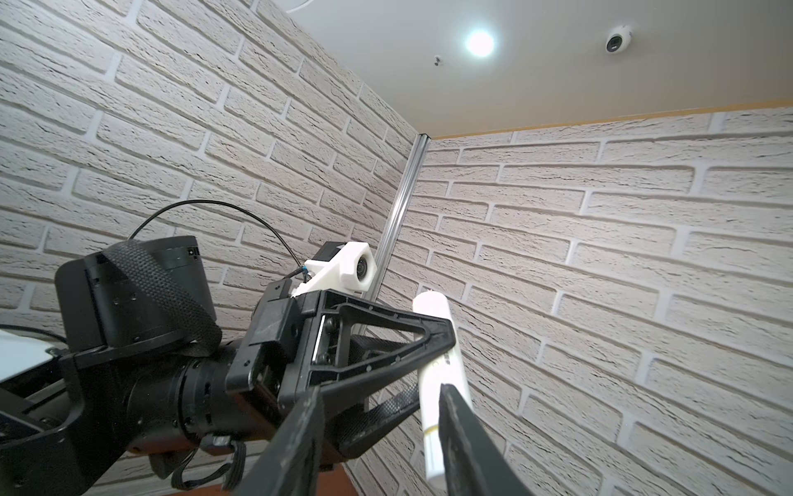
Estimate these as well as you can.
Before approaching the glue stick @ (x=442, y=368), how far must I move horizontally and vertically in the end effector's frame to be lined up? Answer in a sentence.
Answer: The sideways and vertical offset from the gripper's axis to the glue stick @ (x=442, y=368) is 30 millimeters right and 29 millimeters down.
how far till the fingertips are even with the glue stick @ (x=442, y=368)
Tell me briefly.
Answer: About 38 millimeters along the axis.
